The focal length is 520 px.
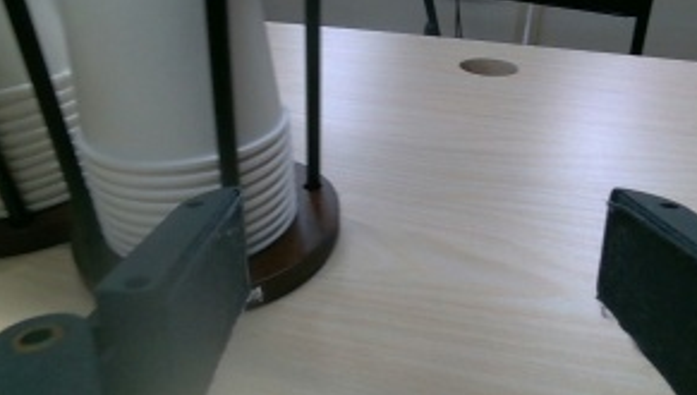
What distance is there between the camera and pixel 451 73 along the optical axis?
417 mm

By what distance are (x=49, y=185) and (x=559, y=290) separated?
0.212 meters

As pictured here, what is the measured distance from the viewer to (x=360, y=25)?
1605mm

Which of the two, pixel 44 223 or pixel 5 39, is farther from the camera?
pixel 44 223

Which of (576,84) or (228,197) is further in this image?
(576,84)

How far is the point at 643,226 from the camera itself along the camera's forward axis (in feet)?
0.276

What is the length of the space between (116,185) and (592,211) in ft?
0.668

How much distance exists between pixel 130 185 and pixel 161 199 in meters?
0.011

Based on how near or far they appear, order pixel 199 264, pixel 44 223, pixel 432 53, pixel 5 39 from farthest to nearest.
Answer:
pixel 432 53 > pixel 44 223 > pixel 5 39 > pixel 199 264

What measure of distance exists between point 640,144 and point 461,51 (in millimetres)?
210

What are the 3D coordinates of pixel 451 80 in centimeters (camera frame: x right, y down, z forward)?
(8.2, -9.3, 40.5)

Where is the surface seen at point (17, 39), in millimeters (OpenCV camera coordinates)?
(-103, -50, 167)

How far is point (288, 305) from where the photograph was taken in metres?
0.192

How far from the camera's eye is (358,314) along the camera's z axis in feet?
0.614

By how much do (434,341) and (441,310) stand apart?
0.015m

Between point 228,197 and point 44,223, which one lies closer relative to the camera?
point 228,197

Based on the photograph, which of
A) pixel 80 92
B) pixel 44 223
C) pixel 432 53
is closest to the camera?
pixel 80 92

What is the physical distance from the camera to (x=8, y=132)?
207mm

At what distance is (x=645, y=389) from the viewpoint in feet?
0.513

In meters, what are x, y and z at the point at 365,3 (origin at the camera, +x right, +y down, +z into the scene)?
(0.052, -0.589, 1.565)

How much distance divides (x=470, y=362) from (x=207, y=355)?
4.20 inches

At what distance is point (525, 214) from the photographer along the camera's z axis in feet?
0.789

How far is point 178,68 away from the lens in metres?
0.158
